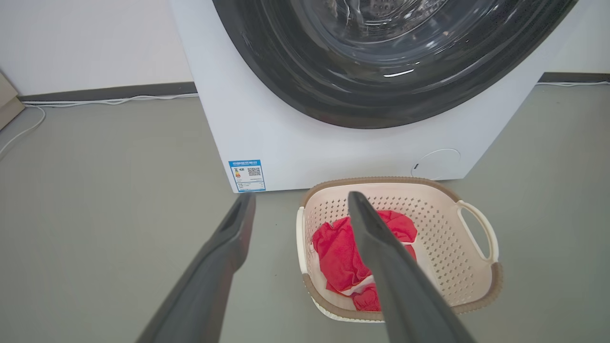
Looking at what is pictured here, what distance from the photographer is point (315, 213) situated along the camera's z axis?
454 millimetres

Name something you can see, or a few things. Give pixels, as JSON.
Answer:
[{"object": "basket", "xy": [448, 238]}]
